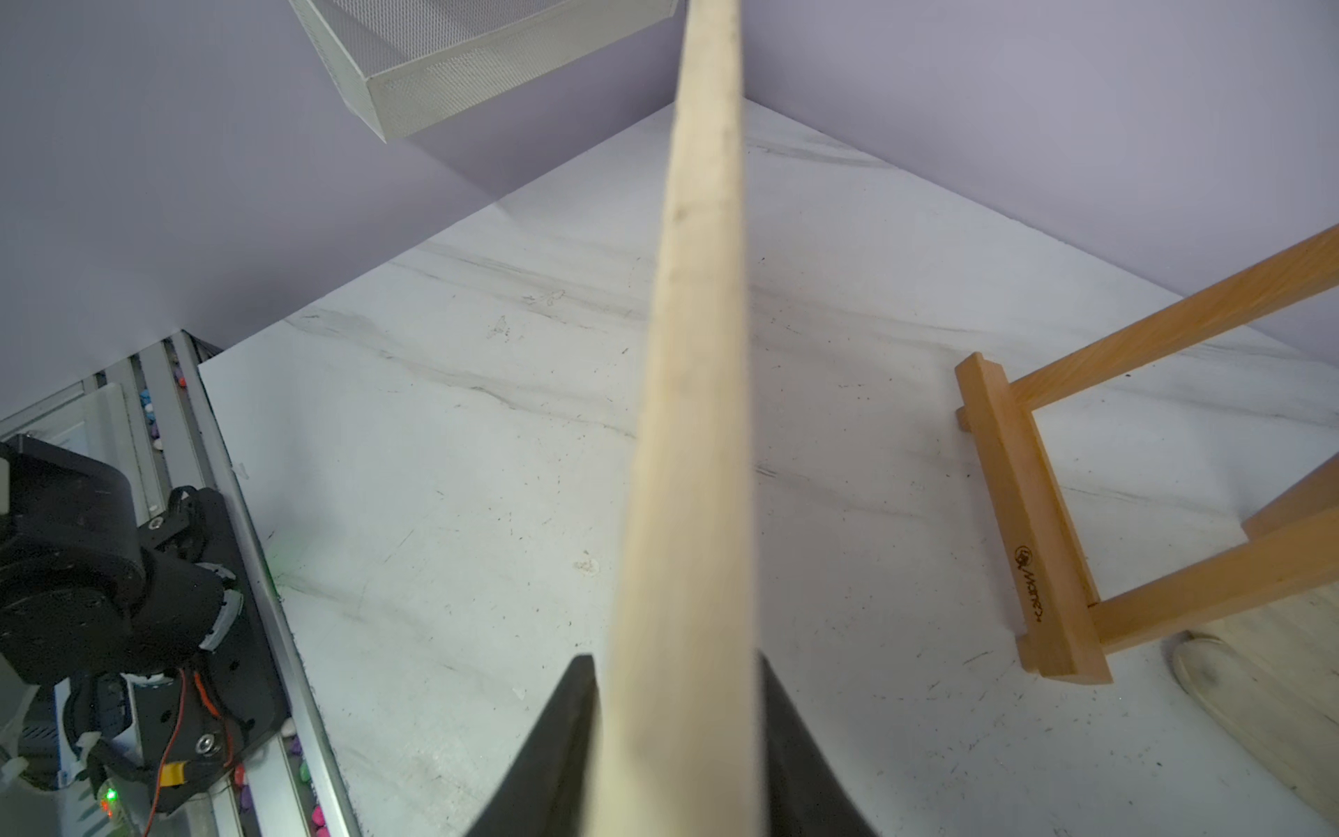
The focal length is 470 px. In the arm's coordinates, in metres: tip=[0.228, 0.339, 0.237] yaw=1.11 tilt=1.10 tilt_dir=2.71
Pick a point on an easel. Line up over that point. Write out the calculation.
Easel: pixel (1081, 626)
Where the gripper would land: (687, 747)
Offset right in the image: about 0.209 m
Offset up in the image: about 0.048 m
Image right, in the arm's axes = (cos(yaw), sin(yaw)) = (cos(1.11), sin(1.11)) = (0.445, 0.896)
Image up, in the arm's axes = (-sin(yaw), cos(yaw)) = (-0.896, 0.445)
Move = offset right * image right + offset up * image up = 0.209 * (0.445, 0.896) + 0.048 * (-0.896, 0.445) = (0.050, 0.209) m
New position = tip + move = (0.228, 0.339) + (0.050, 0.209) = (0.278, 0.548) m
Distance to move = sqrt(0.050^2 + 0.209^2) = 0.215 m
Lined up before moving (within 0.02 m)? 0.215 >= 0.02, so no
